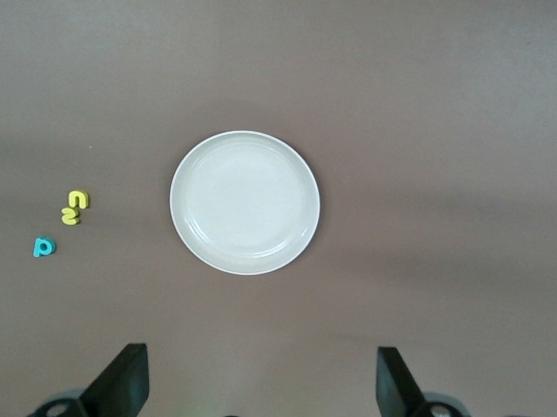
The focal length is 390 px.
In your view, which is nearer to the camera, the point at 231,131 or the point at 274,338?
the point at 231,131

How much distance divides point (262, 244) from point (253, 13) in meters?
0.30

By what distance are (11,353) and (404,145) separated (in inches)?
27.18

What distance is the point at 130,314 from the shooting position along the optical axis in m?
0.61

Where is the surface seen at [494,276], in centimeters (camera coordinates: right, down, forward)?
(31.3, 9.9, 55.0)

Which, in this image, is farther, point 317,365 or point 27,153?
point 317,365

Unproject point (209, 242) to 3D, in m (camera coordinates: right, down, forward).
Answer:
(-0.098, 0.048, 0.556)

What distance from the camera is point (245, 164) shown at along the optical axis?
0.52m

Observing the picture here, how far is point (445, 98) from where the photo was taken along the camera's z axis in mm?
487

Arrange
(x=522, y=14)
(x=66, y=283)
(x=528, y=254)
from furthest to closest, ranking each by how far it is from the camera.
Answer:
(x=66, y=283) > (x=528, y=254) > (x=522, y=14)

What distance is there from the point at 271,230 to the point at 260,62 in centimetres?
22.1

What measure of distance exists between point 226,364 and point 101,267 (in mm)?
244

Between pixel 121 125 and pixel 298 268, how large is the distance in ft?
1.02

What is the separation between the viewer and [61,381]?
651mm

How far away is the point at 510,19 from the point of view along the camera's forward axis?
1.498 ft

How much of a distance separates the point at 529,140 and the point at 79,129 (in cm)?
59.4

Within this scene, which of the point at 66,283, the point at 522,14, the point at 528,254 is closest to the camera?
the point at 522,14

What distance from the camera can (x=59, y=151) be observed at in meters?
0.54

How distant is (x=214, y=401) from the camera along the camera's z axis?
64.4 cm

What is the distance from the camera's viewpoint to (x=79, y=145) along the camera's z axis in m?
0.53

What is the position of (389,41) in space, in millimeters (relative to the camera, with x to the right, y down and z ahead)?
(136, -204, 473)

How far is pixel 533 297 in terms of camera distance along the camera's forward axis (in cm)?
55.6
